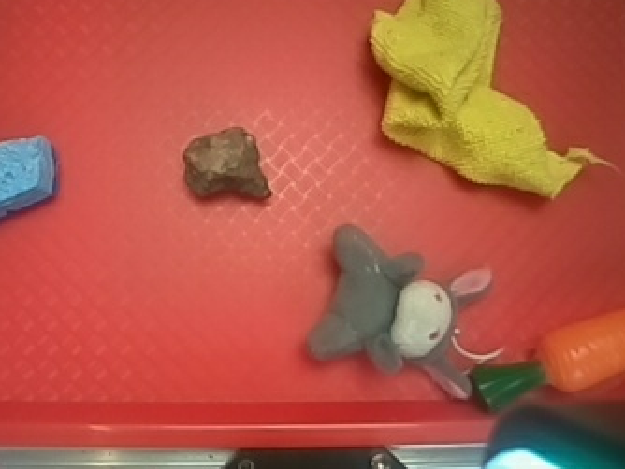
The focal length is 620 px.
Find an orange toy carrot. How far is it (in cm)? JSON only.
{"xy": [620, 341], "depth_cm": 27.2}
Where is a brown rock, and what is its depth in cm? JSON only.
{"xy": [227, 163], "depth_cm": 26.6}
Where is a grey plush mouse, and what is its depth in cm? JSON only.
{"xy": [390, 301], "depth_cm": 26.3}
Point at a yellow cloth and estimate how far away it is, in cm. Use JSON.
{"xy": [461, 85], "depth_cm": 26.4}
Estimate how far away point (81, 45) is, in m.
0.299
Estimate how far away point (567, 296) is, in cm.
29.3
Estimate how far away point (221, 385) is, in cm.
28.7
